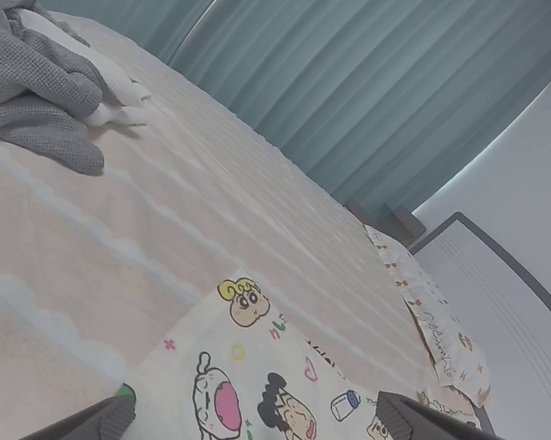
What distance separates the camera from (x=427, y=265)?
1.226m

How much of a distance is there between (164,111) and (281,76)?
976 mm

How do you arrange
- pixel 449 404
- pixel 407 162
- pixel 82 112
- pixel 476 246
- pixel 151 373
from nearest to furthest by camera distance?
1. pixel 151 373
2. pixel 82 112
3. pixel 449 404
4. pixel 476 246
5. pixel 407 162

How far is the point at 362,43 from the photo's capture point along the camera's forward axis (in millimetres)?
1196

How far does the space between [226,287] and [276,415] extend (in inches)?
4.05

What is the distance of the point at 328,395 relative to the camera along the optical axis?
19.5cm

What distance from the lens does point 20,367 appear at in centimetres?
7.0

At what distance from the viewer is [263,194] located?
0.497m

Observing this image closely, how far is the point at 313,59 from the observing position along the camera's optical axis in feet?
4.033

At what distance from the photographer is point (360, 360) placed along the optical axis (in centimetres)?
29.1

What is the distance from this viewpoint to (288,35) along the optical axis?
117.3 centimetres

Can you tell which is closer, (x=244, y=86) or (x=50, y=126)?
(x=50, y=126)

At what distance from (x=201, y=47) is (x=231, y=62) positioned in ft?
0.553

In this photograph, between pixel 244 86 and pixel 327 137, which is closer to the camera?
pixel 244 86

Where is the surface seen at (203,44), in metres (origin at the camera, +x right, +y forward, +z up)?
(-0.331, 1.160, 0.886)

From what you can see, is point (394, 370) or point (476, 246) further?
point (476, 246)

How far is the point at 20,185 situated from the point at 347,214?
1.183 m

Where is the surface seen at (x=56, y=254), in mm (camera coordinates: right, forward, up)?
(-133, 125, -15)

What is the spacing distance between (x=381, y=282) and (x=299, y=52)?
1147mm

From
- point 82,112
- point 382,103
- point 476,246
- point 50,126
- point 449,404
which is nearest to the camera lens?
point 50,126

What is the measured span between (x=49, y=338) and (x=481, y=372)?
3.204 ft

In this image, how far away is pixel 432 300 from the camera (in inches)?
28.03

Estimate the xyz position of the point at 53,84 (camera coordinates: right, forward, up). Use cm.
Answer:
(-18.2, 16.7, 12.7)
